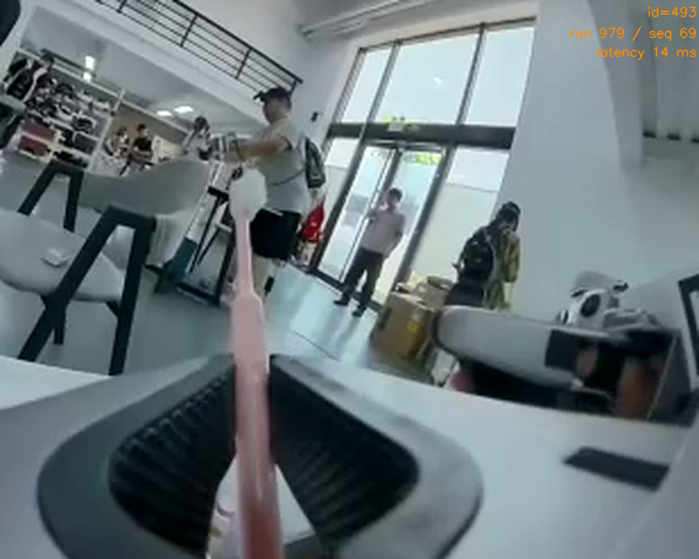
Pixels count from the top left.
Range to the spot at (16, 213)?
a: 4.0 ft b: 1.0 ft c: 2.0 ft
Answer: c: 2.0 ft
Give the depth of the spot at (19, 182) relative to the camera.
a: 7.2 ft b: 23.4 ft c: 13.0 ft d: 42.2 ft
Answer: a: 7.2 ft
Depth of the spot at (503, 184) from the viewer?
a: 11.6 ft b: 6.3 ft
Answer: a: 11.6 ft
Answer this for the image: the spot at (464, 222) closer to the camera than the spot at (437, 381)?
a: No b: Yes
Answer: a: No
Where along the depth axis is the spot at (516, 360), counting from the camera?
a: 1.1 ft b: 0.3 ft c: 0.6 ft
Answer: c: 0.6 ft
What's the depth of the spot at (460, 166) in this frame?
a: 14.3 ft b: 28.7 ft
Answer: a: 14.3 ft
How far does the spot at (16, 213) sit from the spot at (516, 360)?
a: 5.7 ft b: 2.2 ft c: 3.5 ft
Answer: c: 3.5 ft
